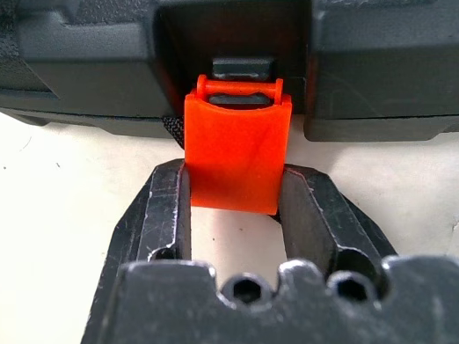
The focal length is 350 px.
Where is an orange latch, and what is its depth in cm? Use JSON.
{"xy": [236, 153], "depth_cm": 9.7}
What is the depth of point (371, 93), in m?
0.081
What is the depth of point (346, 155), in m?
0.118
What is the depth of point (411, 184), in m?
0.113
